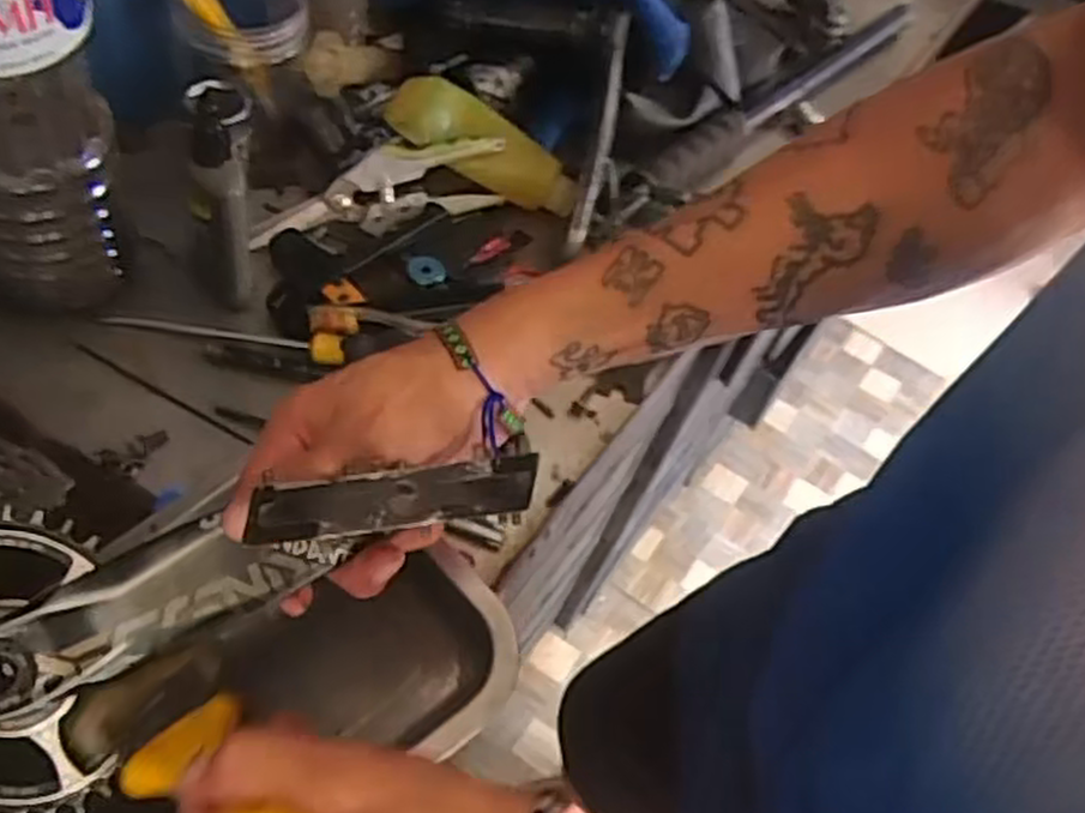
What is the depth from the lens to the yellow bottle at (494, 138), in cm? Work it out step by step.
Opposite edges: (393, 93), (575, 198)
Actual size across the line of sight: about 15.3 cm
Size in the image = sqrt((575 - 393)^2 + (198 - 93)^2) = 210 px
Focal length: about 930 px
Depth = focal length * actual size / size in the image = 930 * 15.3 / 210 = 67.8 cm
